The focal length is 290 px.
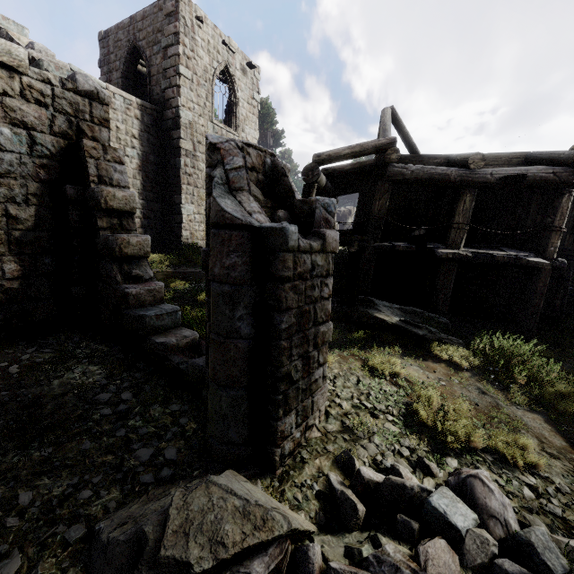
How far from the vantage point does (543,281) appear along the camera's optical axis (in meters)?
7.82

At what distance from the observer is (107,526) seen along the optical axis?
2.66 meters

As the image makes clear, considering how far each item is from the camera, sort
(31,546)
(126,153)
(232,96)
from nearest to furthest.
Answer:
(31,546) → (126,153) → (232,96)

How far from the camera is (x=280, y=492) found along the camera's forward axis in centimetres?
331

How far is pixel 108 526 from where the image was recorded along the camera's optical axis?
8.71ft

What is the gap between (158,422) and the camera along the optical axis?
4.03 meters

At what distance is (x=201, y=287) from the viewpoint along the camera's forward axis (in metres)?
9.59

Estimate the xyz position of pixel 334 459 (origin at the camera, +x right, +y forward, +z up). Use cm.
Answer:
(63, 383, -231)

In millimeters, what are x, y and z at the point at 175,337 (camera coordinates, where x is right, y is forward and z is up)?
(-2036, 5234, -924)

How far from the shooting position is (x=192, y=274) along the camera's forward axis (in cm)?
1106

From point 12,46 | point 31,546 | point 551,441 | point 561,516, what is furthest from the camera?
point 12,46

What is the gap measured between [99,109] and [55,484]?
7.10m

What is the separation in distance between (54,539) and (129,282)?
4057 millimetres

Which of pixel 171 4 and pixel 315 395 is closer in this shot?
pixel 315 395

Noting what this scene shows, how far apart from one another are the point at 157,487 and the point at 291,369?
195cm

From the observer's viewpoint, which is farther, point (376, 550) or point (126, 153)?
point (126, 153)

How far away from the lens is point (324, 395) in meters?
4.38

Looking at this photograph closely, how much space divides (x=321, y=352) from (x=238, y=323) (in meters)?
1.49

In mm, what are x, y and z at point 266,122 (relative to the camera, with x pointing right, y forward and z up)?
(-3001, 42688, 24479)

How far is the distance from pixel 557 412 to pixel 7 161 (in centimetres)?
1124

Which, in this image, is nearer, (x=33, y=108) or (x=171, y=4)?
(x=33, y=108)

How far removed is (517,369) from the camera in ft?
21.7

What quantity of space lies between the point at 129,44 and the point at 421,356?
1846cm
